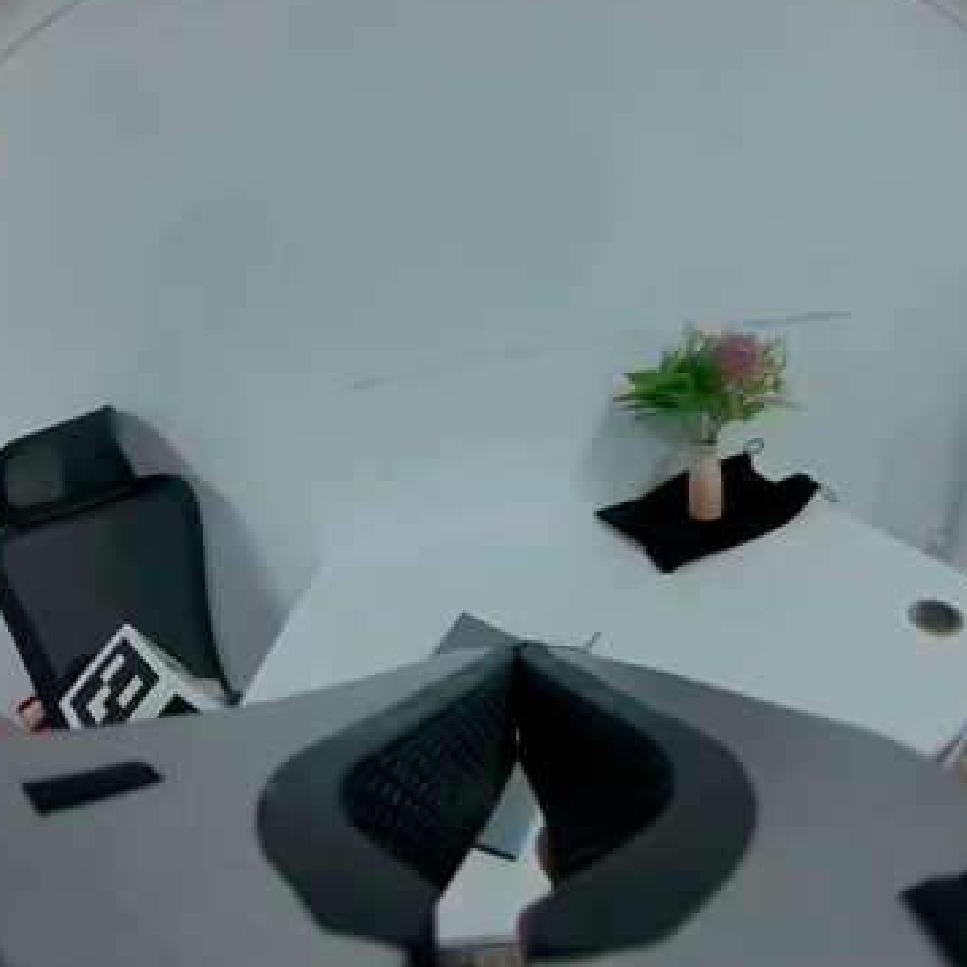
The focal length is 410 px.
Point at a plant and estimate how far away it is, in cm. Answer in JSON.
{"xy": [709, 382], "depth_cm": 57.6}
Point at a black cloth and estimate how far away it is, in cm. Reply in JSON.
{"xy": [757, 506], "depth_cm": 63.0}
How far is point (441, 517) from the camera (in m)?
0.706
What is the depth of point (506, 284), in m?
0.629
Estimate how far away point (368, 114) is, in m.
0.529
